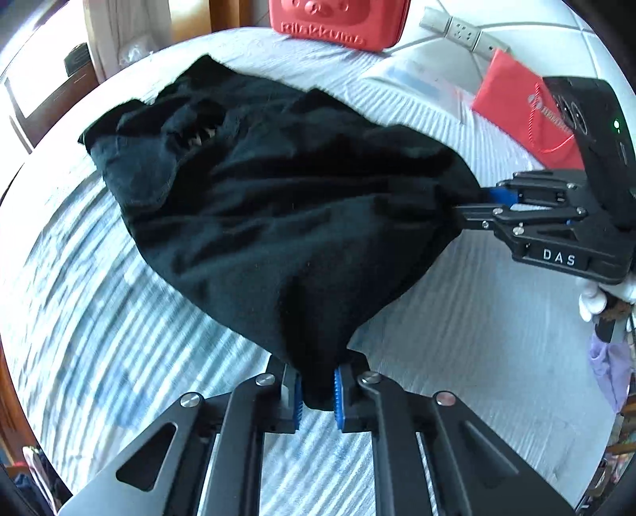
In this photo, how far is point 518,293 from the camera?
0.233m

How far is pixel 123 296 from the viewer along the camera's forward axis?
0.639ft

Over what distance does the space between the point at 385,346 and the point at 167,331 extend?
0.193 metres

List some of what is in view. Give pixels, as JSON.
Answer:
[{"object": "white striped bedspread", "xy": [99, 325]}, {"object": "black garment", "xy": [278, 198]}, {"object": "red paper bag", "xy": [524, 123]}, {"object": "power strip", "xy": [465, 33]}]

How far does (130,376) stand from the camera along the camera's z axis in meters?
0.166

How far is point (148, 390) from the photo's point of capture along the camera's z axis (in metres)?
0.164

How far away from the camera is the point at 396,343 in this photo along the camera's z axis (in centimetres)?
20.0

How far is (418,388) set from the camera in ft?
0.611

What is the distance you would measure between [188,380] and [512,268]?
38.4 centimetres

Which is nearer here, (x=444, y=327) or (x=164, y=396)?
(x=164, y=396)

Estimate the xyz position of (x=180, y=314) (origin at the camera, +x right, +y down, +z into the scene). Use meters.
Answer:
(-0.121, 0.038, 0.194)

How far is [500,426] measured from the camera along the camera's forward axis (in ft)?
0.549

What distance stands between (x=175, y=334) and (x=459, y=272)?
0.952 ft

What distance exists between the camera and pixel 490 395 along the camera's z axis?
7.19 inches

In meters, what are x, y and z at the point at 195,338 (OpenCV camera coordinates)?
(-0.103, 0.058, 0.187)

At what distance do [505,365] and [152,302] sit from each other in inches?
14.56

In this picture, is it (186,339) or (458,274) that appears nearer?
(186,339)
